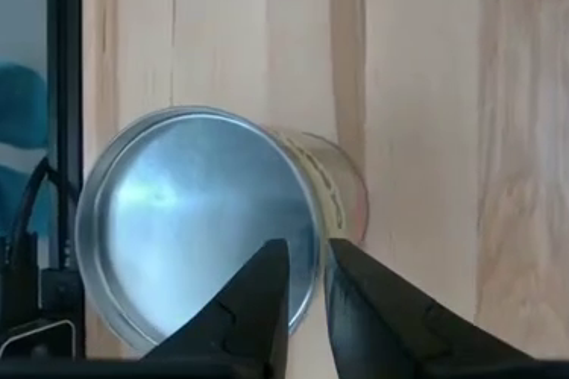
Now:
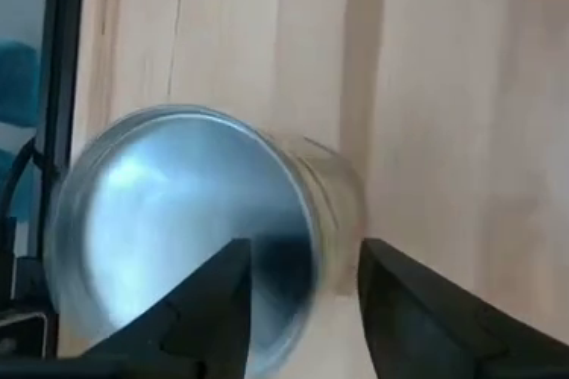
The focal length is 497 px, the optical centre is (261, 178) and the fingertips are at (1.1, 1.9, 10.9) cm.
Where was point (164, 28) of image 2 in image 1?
[161, 41]
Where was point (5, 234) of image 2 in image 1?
[28, 248]
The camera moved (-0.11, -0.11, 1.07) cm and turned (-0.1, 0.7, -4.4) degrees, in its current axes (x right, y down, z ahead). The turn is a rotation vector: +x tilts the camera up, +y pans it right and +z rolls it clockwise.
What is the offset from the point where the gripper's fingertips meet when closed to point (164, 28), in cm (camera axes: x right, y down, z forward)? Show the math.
Match in image 1: (161, 41)
Lens distortion: small
Corrected for the turn = (161, 41) rotated by (0.1, -0.7, 4.4) degrees = (166, 32)
Disparity in y = 32 − 28 = 4 px, too small to triangulate
Depth by eye ≈ 21.3 cm
Right of the camera = (x − centre x) × depth / focal length = (164 − 261) × 21.3 / 497 = -4.2 cm
Down from the camera = (y − centre y) × depth / focal length = (28 − 178) × 21.3 / 497 = -6.4 cm
From the fingertips = (right, down, depth) − fingertips = (-4.2, -6.4, 21.3) − (1.1, 1.9, 10.9) = (-5.3, -8.3, 10.4) cm
If I closed now, would that point be between the fingertips? no
